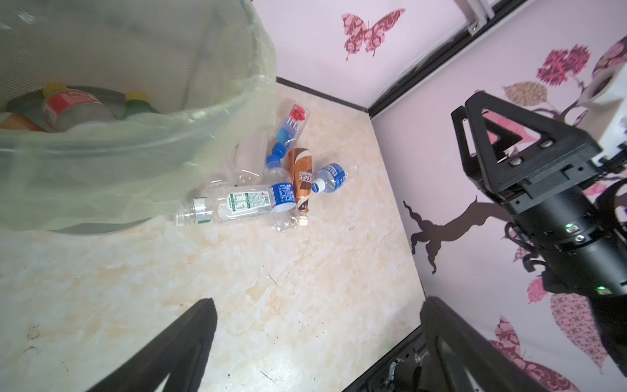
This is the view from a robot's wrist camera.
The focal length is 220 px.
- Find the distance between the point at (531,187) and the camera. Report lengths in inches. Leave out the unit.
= 7.3
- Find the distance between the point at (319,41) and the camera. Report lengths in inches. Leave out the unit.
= 23.9
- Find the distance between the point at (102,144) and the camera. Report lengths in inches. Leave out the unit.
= 4.0
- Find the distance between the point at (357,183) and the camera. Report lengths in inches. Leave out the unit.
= 27.1
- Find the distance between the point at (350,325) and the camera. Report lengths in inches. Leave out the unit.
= 19.8
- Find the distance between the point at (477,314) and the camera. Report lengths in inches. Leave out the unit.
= 26.2
